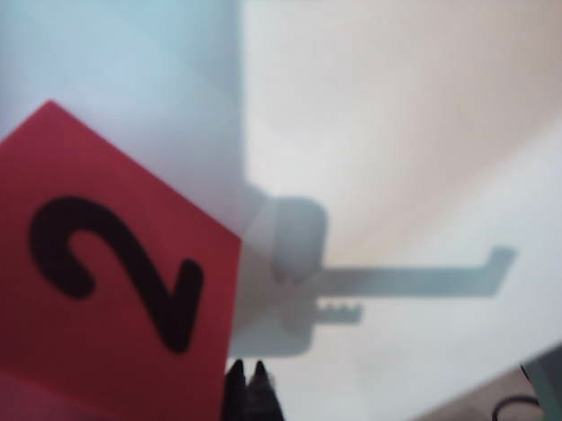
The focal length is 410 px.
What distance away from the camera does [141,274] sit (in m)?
0.07

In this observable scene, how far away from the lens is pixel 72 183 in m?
0.07

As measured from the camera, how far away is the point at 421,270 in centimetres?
11.0

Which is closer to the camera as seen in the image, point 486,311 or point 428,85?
point 428,85

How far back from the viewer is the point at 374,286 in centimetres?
11.4

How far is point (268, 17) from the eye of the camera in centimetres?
7.3

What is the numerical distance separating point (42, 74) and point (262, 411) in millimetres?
77

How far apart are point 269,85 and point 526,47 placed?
48mm

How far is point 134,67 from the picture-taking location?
78 millimetres

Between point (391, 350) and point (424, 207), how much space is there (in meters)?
0.06

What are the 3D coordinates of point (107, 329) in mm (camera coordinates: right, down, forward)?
(-27, 18, 63)

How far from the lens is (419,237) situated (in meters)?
0.10

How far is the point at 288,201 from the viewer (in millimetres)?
97

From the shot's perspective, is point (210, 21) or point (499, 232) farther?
point (499, 232)

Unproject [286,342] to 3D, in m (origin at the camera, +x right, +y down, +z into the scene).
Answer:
(0.002, 0.042, 0.130)

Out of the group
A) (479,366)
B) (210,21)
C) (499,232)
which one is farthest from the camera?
(479,366)

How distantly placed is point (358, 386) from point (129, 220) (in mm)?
107

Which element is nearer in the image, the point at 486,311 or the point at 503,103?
the point at 503,103

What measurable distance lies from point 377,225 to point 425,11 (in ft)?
0.16

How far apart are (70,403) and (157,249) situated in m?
0.03

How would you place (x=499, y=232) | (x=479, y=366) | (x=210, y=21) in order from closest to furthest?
(x=210, y=21) < (x=499, y=232) < (x=479, y=366)

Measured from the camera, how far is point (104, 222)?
0.07m

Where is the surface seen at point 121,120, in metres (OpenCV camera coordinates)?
(-0.033, -0.019, 0.085)
